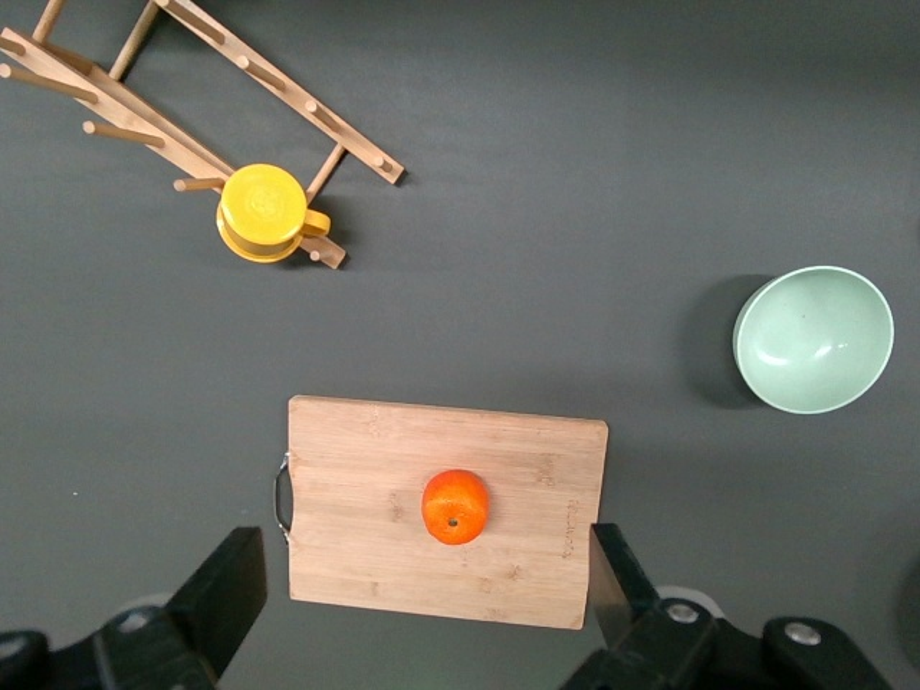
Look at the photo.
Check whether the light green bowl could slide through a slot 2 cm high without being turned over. nope
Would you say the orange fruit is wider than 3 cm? yep
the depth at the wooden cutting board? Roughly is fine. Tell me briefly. Approximately 59 cm.
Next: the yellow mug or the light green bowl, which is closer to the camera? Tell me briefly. The yellow mug, it seems.
